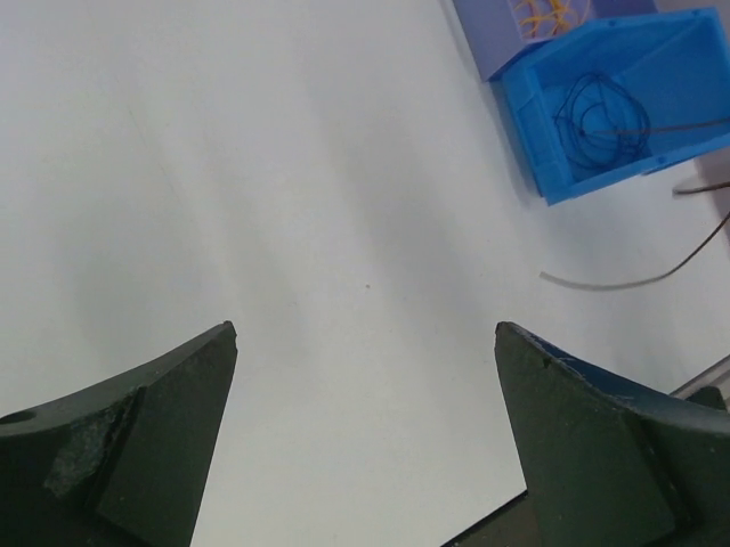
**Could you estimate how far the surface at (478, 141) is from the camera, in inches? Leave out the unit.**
19.2

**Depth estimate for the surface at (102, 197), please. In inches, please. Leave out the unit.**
13.7

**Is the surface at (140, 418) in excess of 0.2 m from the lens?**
Nope

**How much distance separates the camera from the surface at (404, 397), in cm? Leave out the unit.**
41.3

